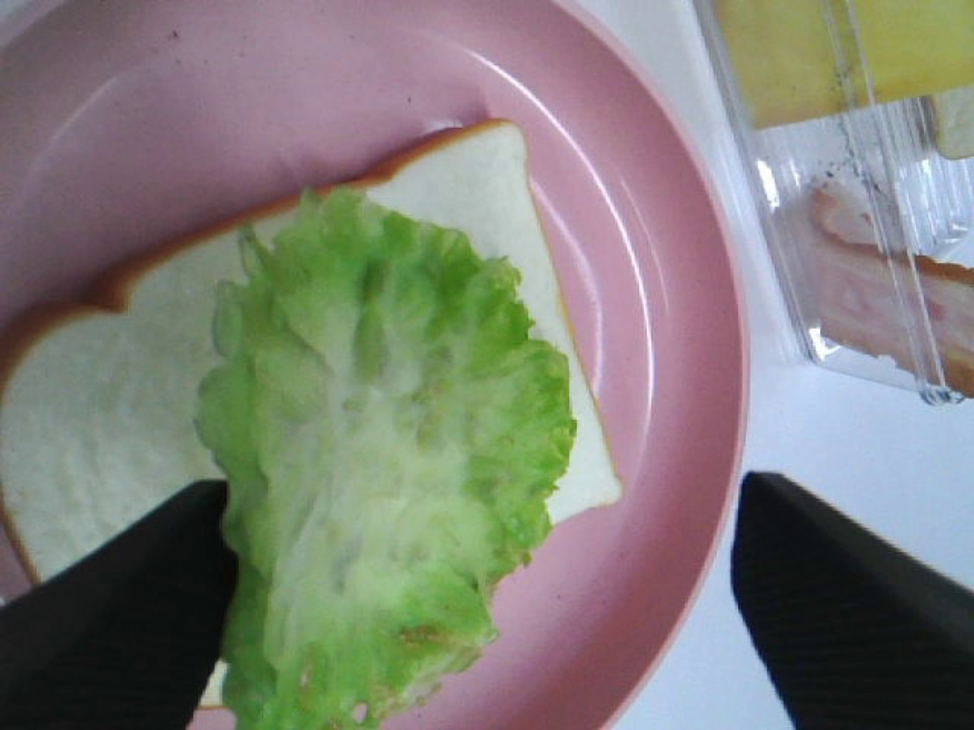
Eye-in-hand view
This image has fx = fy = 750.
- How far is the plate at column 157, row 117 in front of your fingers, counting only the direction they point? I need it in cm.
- In the gripper's forward direction, the gap from the tips to the plate at column 157, row 117 measures 6.2 cm.
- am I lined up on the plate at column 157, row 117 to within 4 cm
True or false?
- false
